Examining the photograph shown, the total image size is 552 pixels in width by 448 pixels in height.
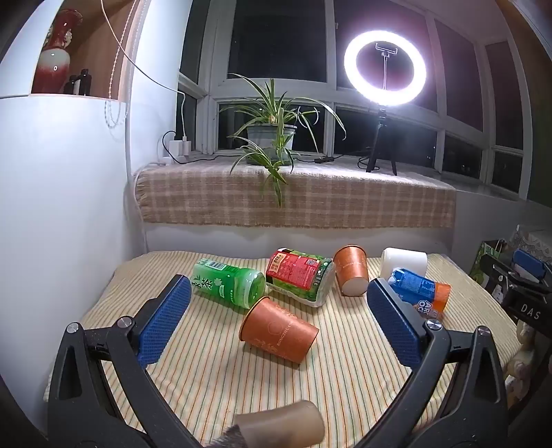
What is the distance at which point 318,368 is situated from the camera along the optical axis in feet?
0.713

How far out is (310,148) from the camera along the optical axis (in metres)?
1.201

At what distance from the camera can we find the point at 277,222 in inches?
19.73

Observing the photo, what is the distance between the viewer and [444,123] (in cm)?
107.1

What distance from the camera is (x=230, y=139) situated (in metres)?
1.160

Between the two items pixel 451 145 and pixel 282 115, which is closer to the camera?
pixel 282 115

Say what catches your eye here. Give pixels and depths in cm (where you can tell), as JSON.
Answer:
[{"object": "white cup", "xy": [406, 262], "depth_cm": 35.5}, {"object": "green cup", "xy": [229, 283], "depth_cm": 30.7}, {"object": "blue-orange cup", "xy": [420, 289], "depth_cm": 28.2}, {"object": "plaid-covered sill", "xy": [296, 199], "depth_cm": 48.2}, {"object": "brown cup", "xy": [280, 426]}, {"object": "plant", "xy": [273, 134]}]

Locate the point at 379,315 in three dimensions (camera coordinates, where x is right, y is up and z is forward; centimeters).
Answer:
(4.8, -4.6, 8.4)

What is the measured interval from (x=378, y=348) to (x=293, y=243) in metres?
0.328

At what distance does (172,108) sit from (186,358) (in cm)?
76.1

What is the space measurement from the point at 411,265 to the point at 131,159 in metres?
0.695

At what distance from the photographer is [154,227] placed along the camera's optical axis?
49.9cm

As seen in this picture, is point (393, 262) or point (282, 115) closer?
point (393, 262)

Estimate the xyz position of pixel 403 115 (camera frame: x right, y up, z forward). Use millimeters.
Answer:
(829, 669, 1091)

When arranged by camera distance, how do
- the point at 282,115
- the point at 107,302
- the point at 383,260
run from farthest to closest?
the point at 282,115, the point at 383,260, the point at 107,302

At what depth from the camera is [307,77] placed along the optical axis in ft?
3.340

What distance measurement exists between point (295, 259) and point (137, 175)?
438 millimetres

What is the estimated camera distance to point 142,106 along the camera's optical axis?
44.9 cm
